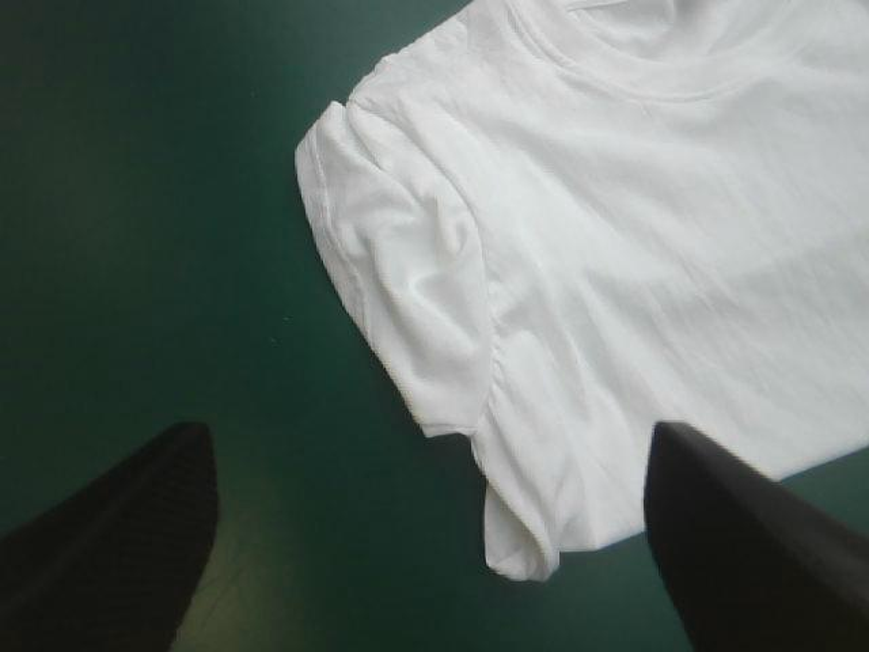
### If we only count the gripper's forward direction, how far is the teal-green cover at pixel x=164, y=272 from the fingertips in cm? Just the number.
25.1

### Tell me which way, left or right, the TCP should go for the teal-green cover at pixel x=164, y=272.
left

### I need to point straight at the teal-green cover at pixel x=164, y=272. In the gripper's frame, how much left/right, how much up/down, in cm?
left by 14.4; down by 4.9

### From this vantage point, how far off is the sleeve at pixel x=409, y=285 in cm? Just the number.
32.8

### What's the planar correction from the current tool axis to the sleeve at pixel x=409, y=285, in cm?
left by 0.9; down by 4.1

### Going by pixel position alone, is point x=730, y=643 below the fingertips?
yes

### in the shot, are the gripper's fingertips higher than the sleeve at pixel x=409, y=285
no

